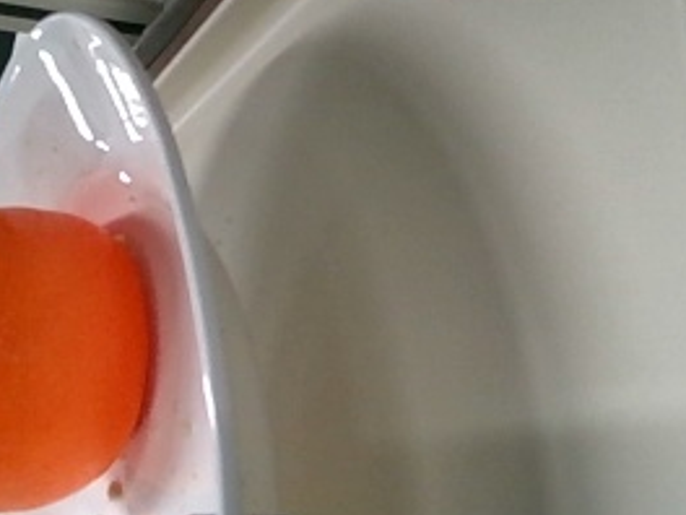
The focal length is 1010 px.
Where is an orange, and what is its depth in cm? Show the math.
Position in the image: (14, 381)
Endpoints: (4, 510), (27, 210)
Size in the image = √((27 − 4)² + (510 − 210)²) = 301 px
True size ≈ 6.7 cm
Depth = focal length × true size ÷ size in the image = 1010 × 6.7 ÷ 301 = 22.5 cm
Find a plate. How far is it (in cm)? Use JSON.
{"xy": [79, 139], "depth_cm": 24.8}
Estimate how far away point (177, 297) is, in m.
0.217
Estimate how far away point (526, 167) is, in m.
0.165
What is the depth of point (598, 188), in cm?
14.9
